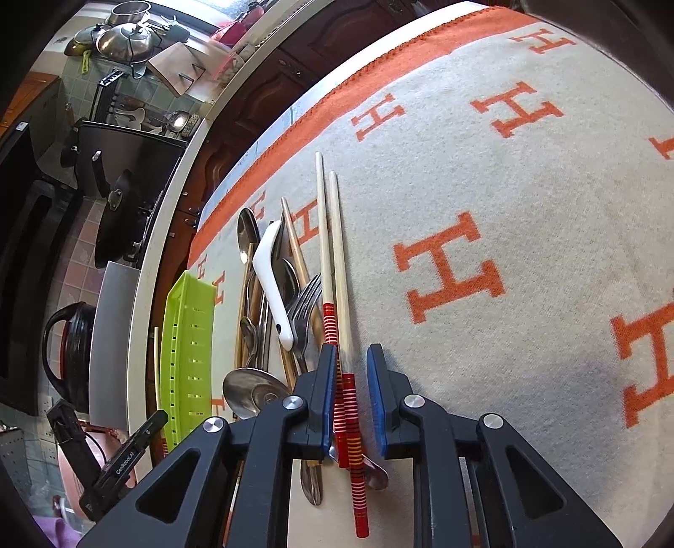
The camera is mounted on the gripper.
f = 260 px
distance the grey cloth at [484, 189] and the white ceramic spoon at [271, 278]
Answer:
Around 14.0cm
Say how far point [455, 352] is from the fork at [305, 304].
Answer:
Around 9.0cm
What distance separates point [465, 278] from the camera?
Answer:
Around 10.9cm
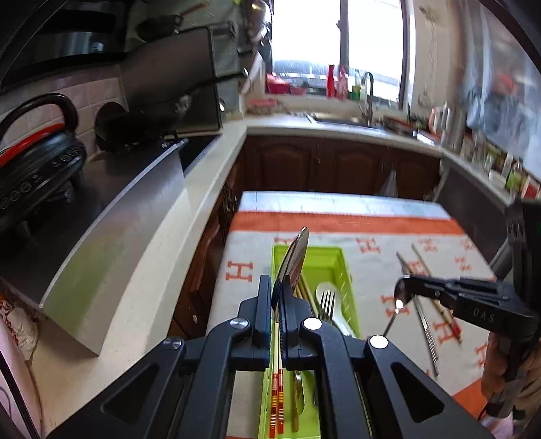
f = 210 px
distance the fork at [326, 305] and the large steel spoon at [294, 251]
Answer:
Around 19.4cm
Say how far point [215, 240] is from point [309, 93].
Answer:
Around 128.8cm
What distance separates point [215, 240] from the camera?
Answer:
Around 50.6cm
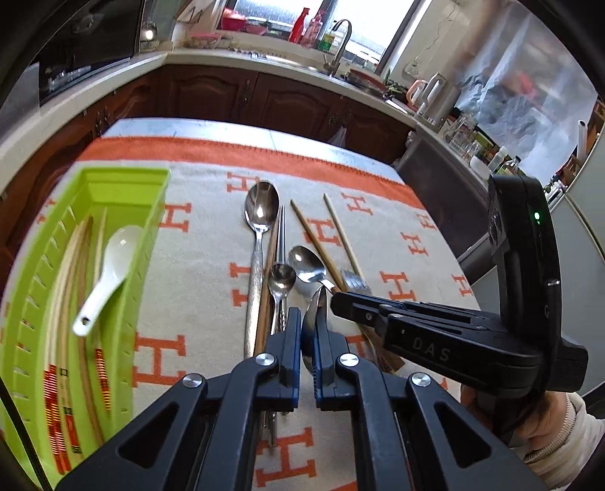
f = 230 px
distance the white ceramic spoon at [110, 264] and point [245, 325]
Answer:
Around 13.0cm
Say how far point [406, 275] is from point [363, 368].
Answer:
Around 24.6cm
What distance separates the white ceramic spoon at [110, 264] from the camera?
Answer:
Around 14.7cm
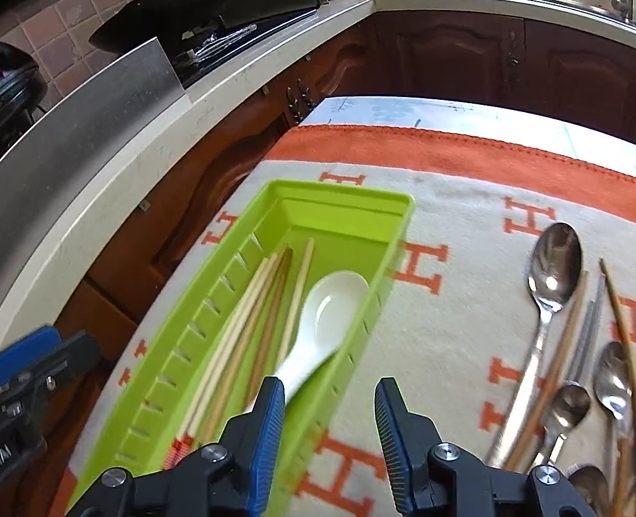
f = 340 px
distance the cloth at [452, 313] and the white spoon at [327, 316]
Answer:
Around 8.0cm
Say how far point [248, 108] is from the chopsticks at [253, 313].
Answer:
Around 30.1cm
What distance separates the chopsticks at [253, 313] from the camera?
Answer:
Around 23.5cm
